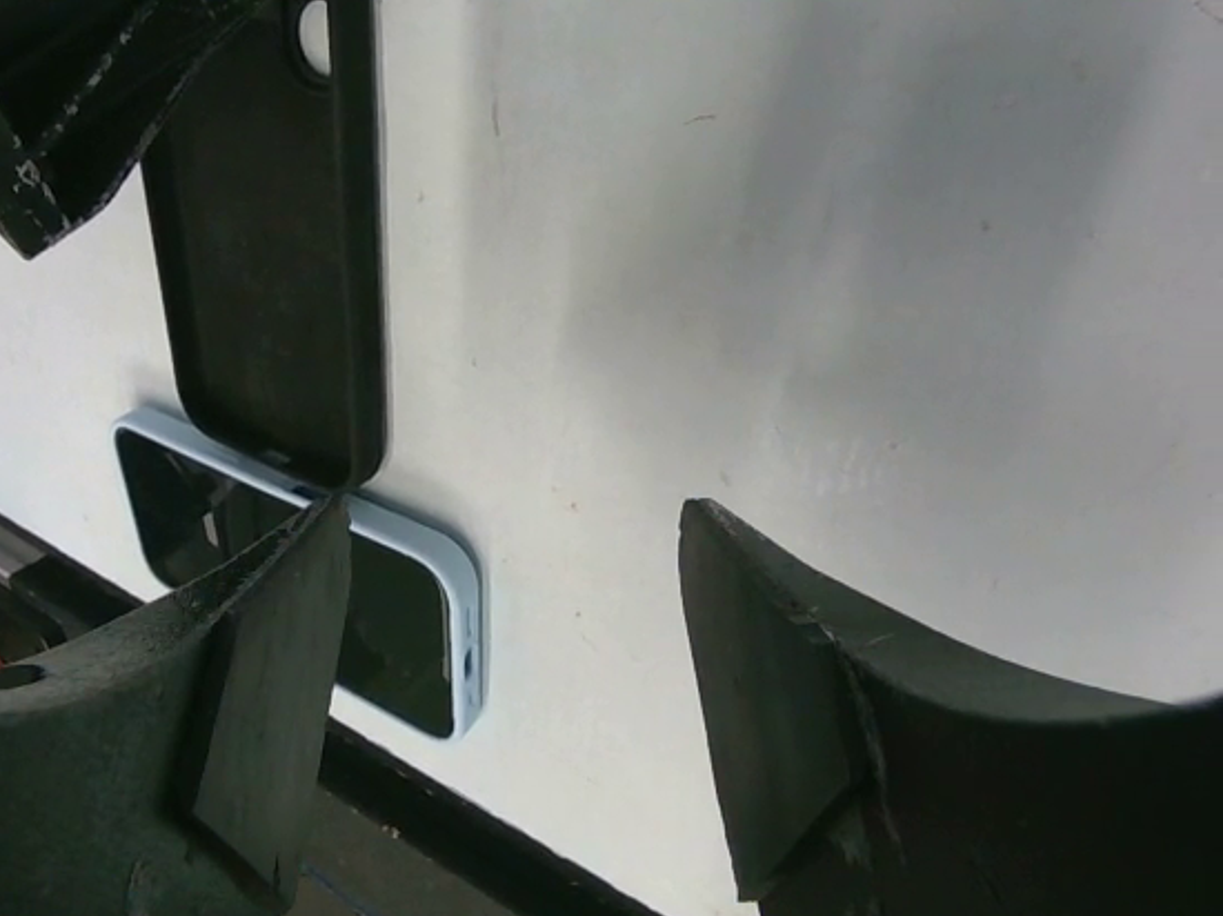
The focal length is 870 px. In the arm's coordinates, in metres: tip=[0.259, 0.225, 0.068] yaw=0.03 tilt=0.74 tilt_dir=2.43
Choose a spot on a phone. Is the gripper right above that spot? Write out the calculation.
Phone: at (207, 501)
Spot straight below the gripper: (654, 410)
Gap right in the image: about -0.151 m
Gap up in the image: about -0.064 m
Image right, in the arm's axes = (cos(yaw), sin(yaw)) = (cos(0.03), sin(0.03)) = (1.000, 0.030)
Image up, in the arm's axes = (-sin(yaw), cos(yaw)) = (-0.030, 1.000)
Move = gap right * image right + gap up * image up = -0.151 * (1.000, 0.030) + (-0.064) * (-0.030, 1.000) = (-0.149, -0.069) m
New position = tip + move = (0.259, 0.225) + (-0.149, -0.069) = (0.110, 0.156) m
Length of the move = sqrt((-0.149)^2 + (-0.069)^2) = 0.164 m
Lined up (within 0.02 m)? 0.164 >= 0.02, so no
